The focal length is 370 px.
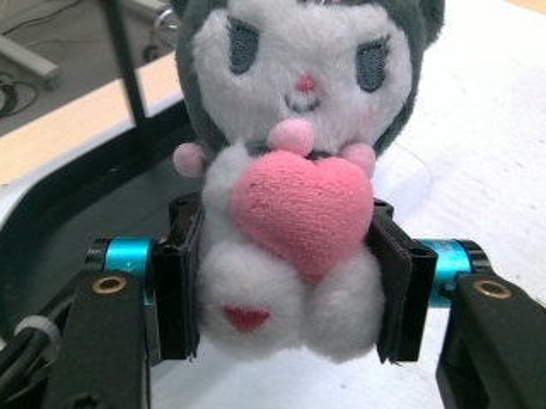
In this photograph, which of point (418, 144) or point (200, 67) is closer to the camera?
point (200, 67)

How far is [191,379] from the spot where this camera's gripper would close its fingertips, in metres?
0.147

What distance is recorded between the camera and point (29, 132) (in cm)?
34.7

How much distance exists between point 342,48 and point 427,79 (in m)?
0.375

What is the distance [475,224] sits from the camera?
0.292m

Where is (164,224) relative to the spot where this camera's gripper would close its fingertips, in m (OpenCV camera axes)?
(-0.081, 0.007, 0.158)

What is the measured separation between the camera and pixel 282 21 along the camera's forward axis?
2.56 inches

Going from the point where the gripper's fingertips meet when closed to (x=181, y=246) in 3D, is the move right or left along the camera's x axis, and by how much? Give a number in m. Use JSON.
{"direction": "left", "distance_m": 0.018}

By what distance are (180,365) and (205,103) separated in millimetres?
192

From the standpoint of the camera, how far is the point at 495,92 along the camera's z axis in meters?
0.387

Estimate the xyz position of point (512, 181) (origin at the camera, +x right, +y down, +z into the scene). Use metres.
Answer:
(0.195, -0.019, 0.319)

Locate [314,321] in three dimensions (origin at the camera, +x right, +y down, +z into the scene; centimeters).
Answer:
(0.9, 2.5, 7.9)

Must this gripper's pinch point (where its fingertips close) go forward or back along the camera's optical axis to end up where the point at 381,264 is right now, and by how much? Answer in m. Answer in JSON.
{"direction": "back", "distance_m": 0.029}

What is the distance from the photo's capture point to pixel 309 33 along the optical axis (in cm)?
6.5

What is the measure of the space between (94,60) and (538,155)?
1562 millimetres

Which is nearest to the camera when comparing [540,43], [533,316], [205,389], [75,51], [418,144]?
[533,316]

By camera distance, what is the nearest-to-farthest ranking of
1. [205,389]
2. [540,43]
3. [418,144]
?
1. [205,389]
2. [418,144]
3. [540,43]

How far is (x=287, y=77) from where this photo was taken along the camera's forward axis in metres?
0.067

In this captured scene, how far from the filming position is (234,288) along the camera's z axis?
75mm

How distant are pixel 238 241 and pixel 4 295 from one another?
22.7cm

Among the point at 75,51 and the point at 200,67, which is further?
the point at 75,51

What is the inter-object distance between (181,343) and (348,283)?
1.46 inches

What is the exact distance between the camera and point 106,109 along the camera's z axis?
366mm

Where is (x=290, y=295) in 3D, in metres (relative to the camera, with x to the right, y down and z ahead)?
(0.004, 0.019, 0.077)

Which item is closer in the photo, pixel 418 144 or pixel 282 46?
pixel 282 46

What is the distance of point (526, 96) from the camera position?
387 millimetres
